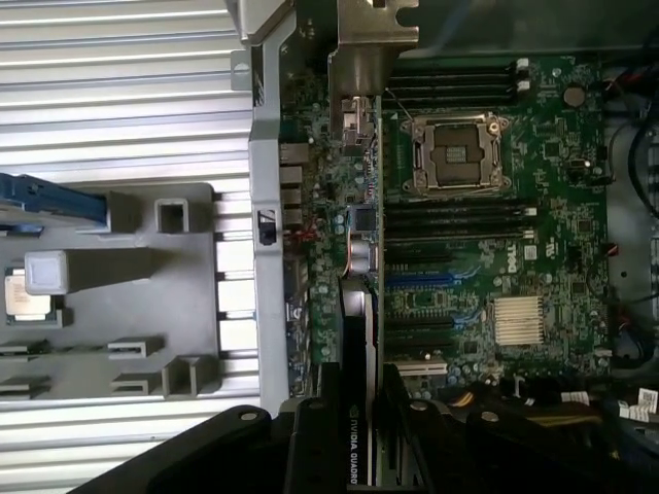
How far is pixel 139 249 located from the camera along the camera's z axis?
1.238ft

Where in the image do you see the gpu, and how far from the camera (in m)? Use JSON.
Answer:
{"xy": [352, 341], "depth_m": 0.150}

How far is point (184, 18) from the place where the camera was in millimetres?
398

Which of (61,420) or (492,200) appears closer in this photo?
(492,200)

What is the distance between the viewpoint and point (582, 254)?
1.252 feet

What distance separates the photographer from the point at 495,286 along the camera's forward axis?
382mm

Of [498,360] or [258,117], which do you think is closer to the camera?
[258,117]

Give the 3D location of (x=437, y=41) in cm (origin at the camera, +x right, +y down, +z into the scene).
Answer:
(9.4, -18.4, 35.4)

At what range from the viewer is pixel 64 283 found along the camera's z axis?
0.848 feet

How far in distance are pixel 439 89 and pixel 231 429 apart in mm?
361

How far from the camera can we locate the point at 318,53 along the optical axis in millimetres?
357

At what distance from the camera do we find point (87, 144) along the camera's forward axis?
0.400 m

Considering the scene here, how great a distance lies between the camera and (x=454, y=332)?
0.383 m

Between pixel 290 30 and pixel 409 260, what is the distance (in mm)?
219

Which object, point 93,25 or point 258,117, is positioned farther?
point 93,25

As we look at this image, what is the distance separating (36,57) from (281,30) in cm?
30.9

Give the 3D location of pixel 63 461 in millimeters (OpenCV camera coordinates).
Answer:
(-270, 212, 406)

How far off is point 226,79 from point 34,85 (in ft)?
0.626
